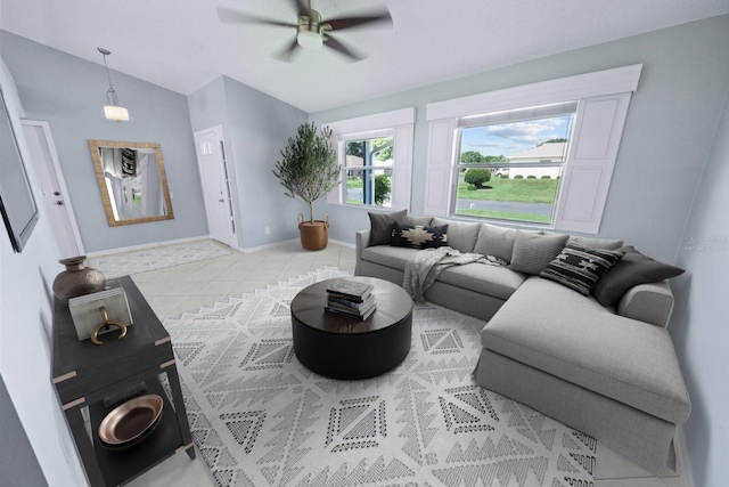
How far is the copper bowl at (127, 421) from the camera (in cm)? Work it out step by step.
Edge pixels: (98, 437), (163, 404)
Actual span ≈ 35.2 cm
Apparent span = √((163 - 98)² + (437 - 404)²) = 73 px
Focal length ≈ 270 px
Depth = focal length · actual span / apparent span = 270 · 35.2 / 73 = 130.2 cm
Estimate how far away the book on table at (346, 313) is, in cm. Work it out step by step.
Edge pixels: (325, 311), (376, 311)
Actual span ≈ 34.0 cm
Apparent span = 376 - 325 = 51 px
Depth = focal length · actual span / apparent span = 270 · 34.0 / 51 = 180.0 cm
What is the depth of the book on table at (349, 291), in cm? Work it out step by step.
Edge pixels: (328, 286), (370, 295)
Actual span ≈ 28.2 cm
Apparent span = √((370 - 328)² + (295 - 286)²) = 43 px
Depth = focal length · actual span / apparent span = 270 · 28.2 / 43 = 177.1 cm
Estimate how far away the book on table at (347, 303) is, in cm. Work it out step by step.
Edge pixels: (327, 303), (374, 303)
Actual span ≈ 31.6 cm
Apparent span = 374 - 327 = 47 px
Depth = focal length · actual span / apparent span = 270 · 31.6 / 47 = 181.5 cm
